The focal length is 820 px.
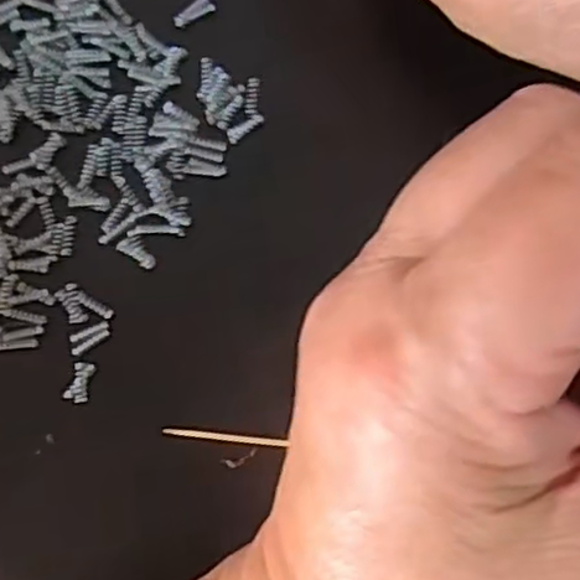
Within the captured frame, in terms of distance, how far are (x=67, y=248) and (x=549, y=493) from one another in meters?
0.154

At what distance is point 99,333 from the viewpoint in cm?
22.5

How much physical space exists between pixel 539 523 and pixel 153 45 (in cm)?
17.9

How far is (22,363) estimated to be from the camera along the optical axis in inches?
8.73

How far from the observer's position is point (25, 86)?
23.5cm

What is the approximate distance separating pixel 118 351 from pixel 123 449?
0.027 meters

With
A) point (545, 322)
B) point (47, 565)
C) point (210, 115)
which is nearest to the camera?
point (545, 322)

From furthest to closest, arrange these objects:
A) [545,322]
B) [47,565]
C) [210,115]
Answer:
[210,115] → [47,565] → [545,322]

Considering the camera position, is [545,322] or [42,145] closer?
[545,322]

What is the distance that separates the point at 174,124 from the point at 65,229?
1.72 inches

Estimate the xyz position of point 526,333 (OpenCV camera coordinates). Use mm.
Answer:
(31, 6, 108)

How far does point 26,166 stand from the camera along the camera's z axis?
0.757ft

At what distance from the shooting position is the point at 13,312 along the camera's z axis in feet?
0.734

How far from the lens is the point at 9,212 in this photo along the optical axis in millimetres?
229

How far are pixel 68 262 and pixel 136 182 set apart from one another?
0.098 ft

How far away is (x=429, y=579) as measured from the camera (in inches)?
4.74

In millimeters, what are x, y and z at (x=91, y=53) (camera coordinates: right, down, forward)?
(-59, -69, 239)

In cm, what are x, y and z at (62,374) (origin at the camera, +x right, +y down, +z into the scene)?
(-6.3, 2.3, 22.2)

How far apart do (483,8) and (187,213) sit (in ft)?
0.310

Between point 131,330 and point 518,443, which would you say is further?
point 131,330

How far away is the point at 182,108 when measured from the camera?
238 mm

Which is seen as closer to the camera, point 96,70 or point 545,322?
point 545,322

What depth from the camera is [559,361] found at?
10.9 cm
